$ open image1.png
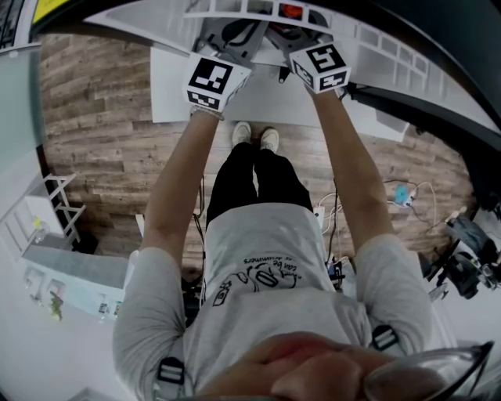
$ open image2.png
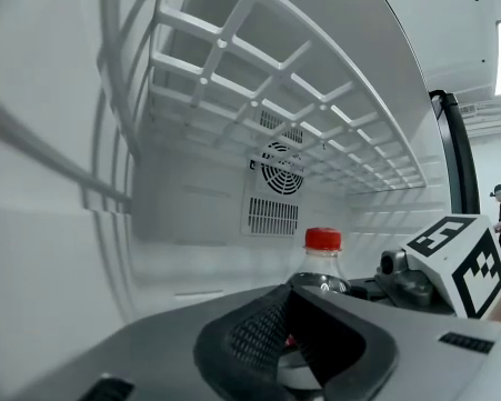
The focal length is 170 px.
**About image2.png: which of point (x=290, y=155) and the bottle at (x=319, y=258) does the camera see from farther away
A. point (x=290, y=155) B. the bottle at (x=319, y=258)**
A

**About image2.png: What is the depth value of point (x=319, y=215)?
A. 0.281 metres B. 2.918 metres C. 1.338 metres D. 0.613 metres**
A

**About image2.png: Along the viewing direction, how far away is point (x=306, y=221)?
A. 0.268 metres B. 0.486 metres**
A

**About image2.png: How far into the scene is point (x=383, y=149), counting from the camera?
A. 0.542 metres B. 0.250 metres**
B

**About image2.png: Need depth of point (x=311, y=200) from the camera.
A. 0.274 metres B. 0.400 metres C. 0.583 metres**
A

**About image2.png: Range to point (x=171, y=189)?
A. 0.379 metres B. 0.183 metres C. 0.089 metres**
B

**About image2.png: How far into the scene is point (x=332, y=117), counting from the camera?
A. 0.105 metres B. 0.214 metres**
A

